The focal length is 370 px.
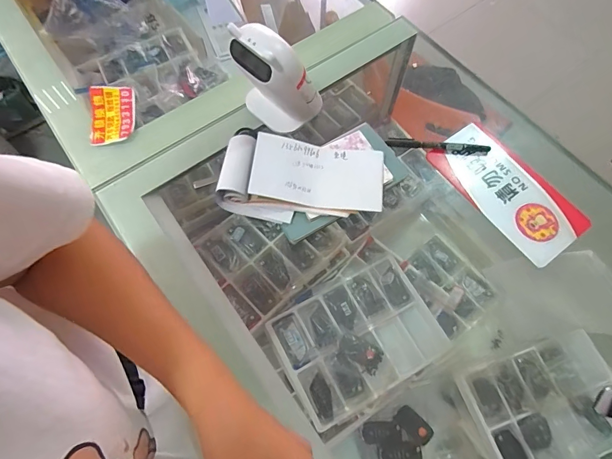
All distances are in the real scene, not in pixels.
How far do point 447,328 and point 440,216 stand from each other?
224 millimetres

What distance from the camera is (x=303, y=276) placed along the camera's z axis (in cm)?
60.9

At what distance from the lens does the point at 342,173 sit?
468mm

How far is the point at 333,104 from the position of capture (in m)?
0.785

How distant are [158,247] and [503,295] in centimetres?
64.1

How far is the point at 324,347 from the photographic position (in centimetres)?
56.1

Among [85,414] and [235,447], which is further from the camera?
[235,447]

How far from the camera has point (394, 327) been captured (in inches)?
22.89

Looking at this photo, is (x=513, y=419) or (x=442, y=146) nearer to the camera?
(x=442, y=146)

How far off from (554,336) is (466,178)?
1.273ft

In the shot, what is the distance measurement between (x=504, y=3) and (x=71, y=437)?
236.0 cm

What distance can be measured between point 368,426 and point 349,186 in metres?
0.430

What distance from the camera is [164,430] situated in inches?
14.74

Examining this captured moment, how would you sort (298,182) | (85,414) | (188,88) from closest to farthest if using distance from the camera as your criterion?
(85,414) < (298,182) < (188,88)

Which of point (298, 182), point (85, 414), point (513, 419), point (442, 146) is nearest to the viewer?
point (85, 414)

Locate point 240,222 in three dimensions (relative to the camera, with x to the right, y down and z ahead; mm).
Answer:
(-114, -13, 643)

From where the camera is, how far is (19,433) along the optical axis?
0.167m

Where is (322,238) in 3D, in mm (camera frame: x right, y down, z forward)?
(28, 16, 643)

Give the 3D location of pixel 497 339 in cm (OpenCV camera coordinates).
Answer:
(36.1, 20.8, 69.9)

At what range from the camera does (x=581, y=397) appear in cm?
59.2

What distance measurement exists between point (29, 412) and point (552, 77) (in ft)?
6.716

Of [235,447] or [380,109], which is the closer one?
[235,447]

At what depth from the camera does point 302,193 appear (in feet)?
1.484
